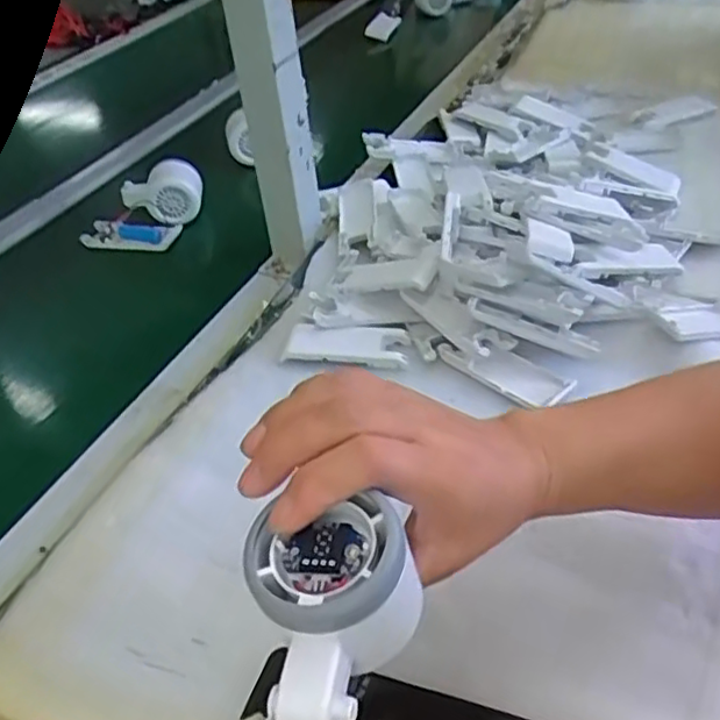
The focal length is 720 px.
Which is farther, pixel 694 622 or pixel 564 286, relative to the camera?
pixel 564 286

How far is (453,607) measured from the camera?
1.325 ft

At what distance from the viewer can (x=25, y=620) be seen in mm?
432

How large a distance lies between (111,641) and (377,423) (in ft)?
0.813

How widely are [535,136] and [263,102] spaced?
0.367m

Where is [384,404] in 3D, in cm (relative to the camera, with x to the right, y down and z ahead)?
(1.0, 1.8, 29.3)

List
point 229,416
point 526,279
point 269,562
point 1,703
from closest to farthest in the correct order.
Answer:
point 269,562 → point 1,703 → point 229,416 → point 526,279

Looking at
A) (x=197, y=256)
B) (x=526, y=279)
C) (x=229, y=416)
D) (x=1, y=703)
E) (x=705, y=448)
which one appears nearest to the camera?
(x=705, y=448)

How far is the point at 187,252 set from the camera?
31.05 inches

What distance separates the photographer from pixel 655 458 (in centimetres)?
34.9

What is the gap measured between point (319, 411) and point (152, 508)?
25.7 cm

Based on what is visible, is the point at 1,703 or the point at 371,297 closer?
the point at 1,703

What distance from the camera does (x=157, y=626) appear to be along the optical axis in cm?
42.6

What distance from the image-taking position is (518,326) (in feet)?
1.860

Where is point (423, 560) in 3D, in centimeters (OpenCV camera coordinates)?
(2.7, 8.3, 30.2)

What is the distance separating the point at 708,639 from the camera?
0.392 meters

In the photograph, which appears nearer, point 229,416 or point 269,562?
point 269,562

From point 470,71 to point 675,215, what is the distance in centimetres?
55.9

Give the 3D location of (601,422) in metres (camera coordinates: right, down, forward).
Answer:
(0.115, 0.030, 0.345)

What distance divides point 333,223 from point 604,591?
1.457ft

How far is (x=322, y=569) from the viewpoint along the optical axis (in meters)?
0.254

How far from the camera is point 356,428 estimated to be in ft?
0.889

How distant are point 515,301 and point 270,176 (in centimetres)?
26.0
